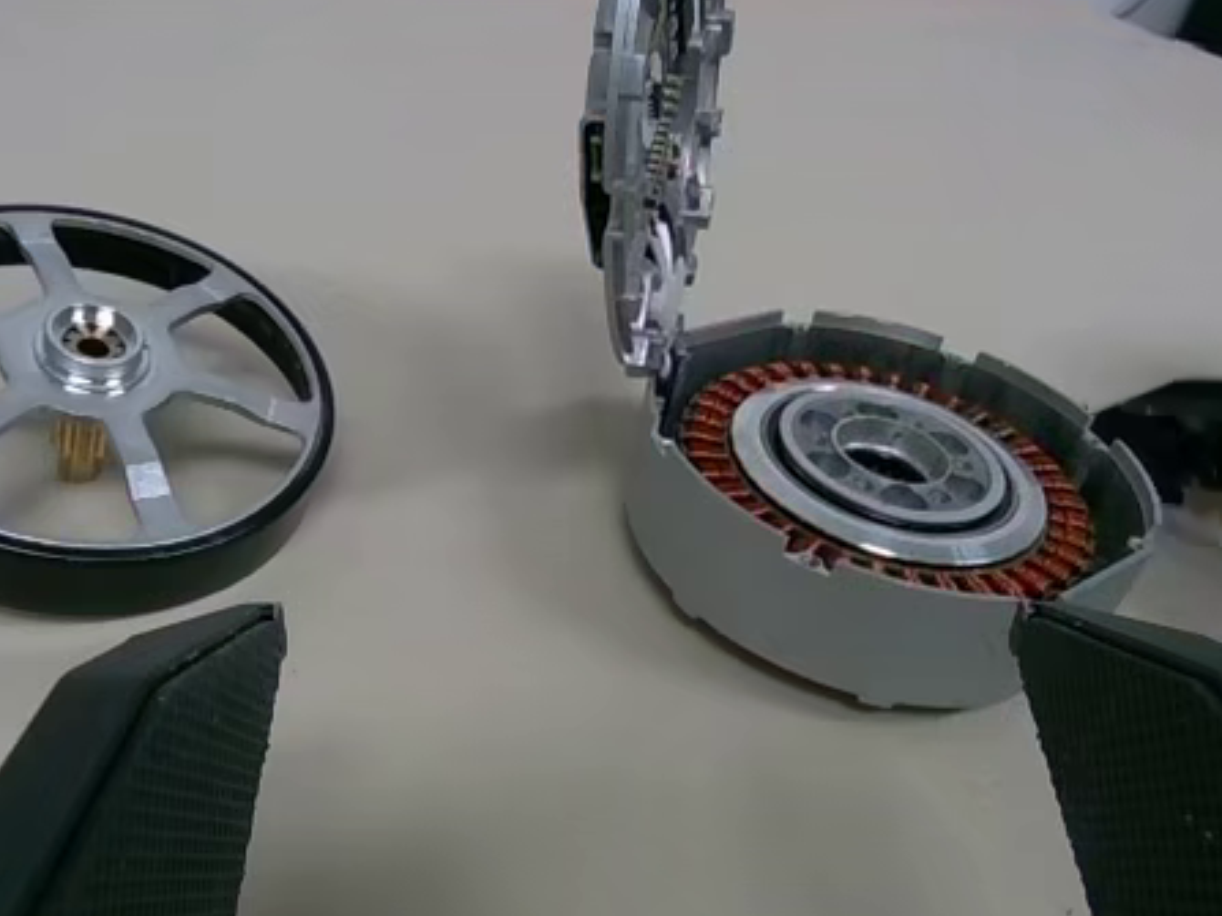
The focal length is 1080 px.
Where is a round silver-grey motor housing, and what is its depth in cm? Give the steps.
Pixel: (876, 471)
Edges: (649, 418), (1113, 603)
Apparent size = √((1113 - 649)² + (603 - 418)²) = 500 px
Real size ≈ 8.5 cm
Depth = focal length × real size / apparent size = 1080 × 8.5 / 500 = 18.4 cm
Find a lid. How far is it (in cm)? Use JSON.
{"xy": [638, 192], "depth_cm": 15.3}
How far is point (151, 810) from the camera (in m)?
0.07
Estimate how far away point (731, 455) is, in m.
0.20
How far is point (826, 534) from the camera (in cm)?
17.7
